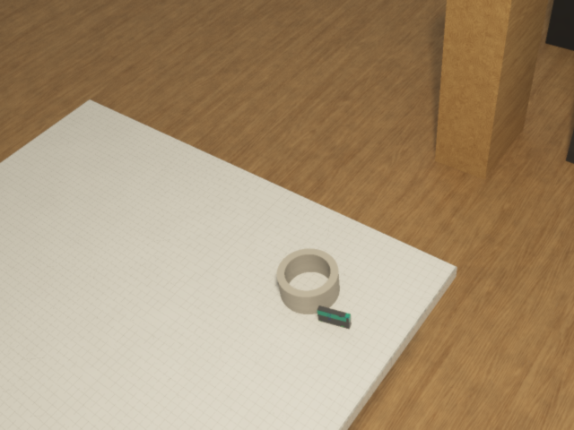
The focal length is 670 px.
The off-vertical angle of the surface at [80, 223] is 90 deg.
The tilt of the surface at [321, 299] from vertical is 0 deg.
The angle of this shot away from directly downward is 44 deg.
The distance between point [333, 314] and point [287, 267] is 117 mm.
